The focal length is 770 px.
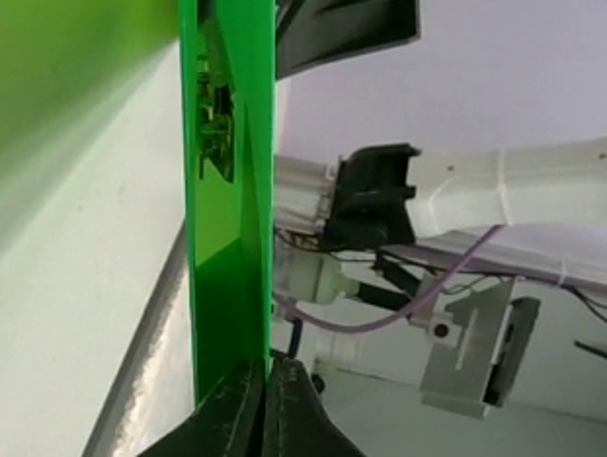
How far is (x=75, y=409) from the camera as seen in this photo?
0.35 meters

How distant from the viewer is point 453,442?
392.1cm

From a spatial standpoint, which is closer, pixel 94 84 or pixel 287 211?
pixel 94 84

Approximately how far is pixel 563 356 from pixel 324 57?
3.63 m

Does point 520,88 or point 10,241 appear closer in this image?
point 10,241

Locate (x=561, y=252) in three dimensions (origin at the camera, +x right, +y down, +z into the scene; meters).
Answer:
(0.344, 0.034, 1.022)

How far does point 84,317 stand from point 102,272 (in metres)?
0.02

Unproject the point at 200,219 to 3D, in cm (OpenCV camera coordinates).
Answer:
(-1.9, -0.1, 13.8)

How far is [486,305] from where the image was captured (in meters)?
1.10

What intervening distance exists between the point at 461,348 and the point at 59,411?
893mm

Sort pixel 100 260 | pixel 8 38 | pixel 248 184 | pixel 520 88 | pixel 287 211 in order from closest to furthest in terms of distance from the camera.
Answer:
pixel 248 184 → pixel 8 38 → pixel 100 260 → pixel 287 211 → pixel 520 88

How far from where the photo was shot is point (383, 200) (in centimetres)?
65.7

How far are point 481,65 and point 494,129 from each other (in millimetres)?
92

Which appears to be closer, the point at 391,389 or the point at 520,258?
the point at 520,258

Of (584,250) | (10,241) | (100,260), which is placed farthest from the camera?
(584,250)

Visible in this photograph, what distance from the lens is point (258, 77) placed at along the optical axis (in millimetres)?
131

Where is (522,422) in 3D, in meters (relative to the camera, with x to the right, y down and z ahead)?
(1.160, 1.032, 3.986)

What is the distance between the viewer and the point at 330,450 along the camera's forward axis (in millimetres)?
94

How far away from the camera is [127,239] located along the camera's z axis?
1.267ft

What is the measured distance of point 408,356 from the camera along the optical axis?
3926 millimetres

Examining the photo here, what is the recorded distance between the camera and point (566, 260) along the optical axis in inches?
40.29

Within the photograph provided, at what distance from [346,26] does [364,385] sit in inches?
152.75

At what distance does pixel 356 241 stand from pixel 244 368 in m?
0.55
